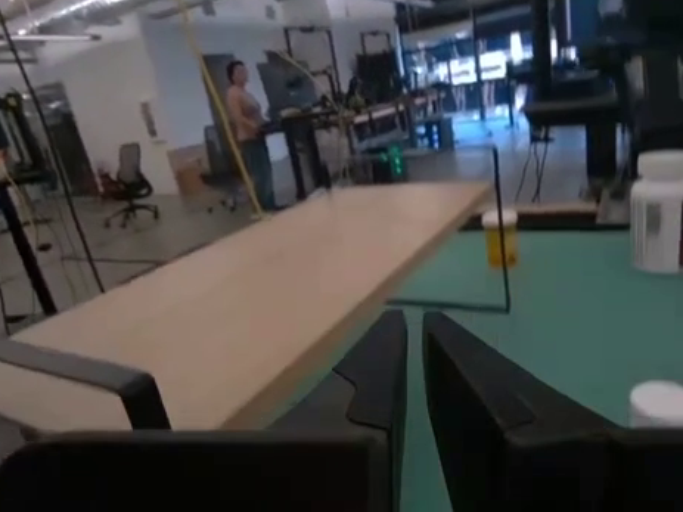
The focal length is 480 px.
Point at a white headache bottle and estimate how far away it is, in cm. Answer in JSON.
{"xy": [664, 195], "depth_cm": 51.4}
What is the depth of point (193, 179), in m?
4.967
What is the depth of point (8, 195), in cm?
248.0
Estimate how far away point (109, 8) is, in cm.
445.5
